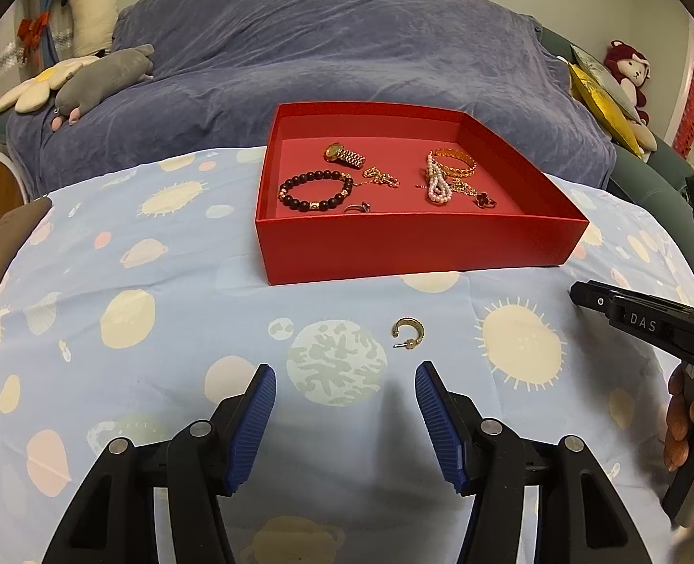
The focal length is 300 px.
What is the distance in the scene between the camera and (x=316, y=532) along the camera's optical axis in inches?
3.62

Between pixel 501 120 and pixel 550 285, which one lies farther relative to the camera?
pixel 501 120

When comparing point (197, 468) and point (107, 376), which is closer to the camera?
point (197, 468)

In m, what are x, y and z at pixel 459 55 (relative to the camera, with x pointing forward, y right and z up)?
(0.849, 0.432, 0.889)

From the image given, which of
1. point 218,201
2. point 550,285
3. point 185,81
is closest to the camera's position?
point 550,285

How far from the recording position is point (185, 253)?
192 millimetres

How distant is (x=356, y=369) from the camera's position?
0.148 m

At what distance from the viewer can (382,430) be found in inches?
5.00

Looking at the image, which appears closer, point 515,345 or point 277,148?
point 515,345

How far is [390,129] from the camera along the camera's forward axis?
0.338m

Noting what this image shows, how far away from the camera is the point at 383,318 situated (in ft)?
0.555

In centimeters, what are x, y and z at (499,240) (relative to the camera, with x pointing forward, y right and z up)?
(17.7, 10.0, 2.8)

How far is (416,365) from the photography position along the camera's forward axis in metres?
0.151

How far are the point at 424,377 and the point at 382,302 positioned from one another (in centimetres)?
7.2

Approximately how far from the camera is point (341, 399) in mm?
136

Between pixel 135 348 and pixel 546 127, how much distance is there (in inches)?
42.43

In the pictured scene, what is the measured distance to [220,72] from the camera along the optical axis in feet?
2.366

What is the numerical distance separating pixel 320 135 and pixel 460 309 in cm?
27.0

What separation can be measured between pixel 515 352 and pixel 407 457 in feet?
0.310

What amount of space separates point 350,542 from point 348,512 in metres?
0.014

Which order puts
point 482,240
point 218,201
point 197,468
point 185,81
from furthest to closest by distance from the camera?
point 185,81, point 218,201, point 482,240, point 197,468

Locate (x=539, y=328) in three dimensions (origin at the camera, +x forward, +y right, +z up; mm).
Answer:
(172, 132, -30)

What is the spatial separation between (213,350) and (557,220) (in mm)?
235
